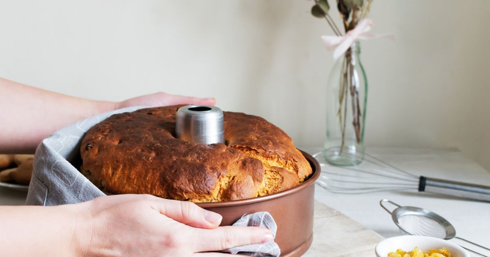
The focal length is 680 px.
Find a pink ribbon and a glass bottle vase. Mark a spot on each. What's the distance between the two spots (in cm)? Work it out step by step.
Pink ribbon: pixel (351, 37), depth ≈ 104.2 cm
Glass bottle vase: pixel (346, 109), depth ≈ 112.0 cm
Offset in the image plane ≈ 10.8 cm
Depth offset = 112.0 - 104.2 = 7.8 cm
Distance = √(offset in the image plane² + depth offset²) = √(10.8² + 7.8²) = 13.3 cm
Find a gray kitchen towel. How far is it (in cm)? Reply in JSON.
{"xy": [63, 166], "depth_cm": 73.2}
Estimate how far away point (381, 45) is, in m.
1.193
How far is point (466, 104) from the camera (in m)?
1.210
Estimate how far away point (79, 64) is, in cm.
109.3
